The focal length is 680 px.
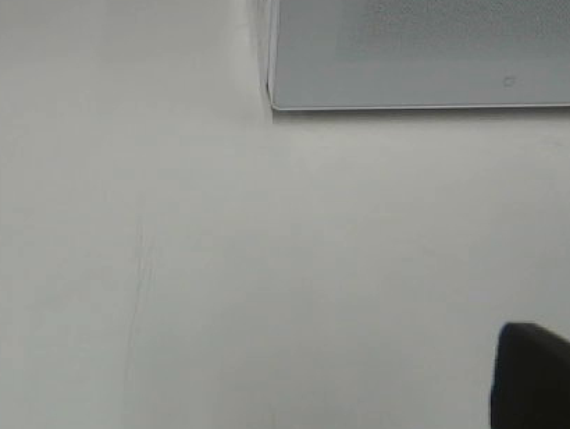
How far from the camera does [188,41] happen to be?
0.613 metres

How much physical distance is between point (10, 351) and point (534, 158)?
39.2 cm

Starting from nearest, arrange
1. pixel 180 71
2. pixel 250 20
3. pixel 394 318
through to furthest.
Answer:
pixel 394 318, pixel 180 71, pixel 250 20

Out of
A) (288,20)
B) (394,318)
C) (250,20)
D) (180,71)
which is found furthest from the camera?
(250,20)

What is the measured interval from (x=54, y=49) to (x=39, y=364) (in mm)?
317

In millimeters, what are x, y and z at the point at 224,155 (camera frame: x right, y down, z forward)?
(-46, -45, 519)

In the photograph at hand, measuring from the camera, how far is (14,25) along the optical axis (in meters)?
0.617

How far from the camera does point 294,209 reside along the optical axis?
48.7 centimetres

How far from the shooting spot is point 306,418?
384mm

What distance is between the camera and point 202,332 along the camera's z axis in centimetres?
41.5

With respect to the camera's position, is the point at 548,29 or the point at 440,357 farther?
the point at 548,29

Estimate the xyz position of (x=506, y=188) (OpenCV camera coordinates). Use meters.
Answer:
(0.157, -0.018, 0.510)

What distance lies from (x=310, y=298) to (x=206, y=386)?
0.089 meters

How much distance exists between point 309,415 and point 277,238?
0.127 meters

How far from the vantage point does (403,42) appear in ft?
1.647

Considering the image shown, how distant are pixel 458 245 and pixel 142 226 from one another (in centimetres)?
21.4

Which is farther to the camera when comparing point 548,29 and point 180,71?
point 180,71

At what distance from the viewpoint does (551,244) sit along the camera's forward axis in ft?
1.566

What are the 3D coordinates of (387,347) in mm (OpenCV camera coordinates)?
(60, 79, 418)

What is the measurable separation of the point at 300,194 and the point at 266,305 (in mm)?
99

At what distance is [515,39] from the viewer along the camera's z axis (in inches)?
20.10

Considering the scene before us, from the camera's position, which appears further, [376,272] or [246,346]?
[376,272]

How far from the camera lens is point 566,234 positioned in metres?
0.484
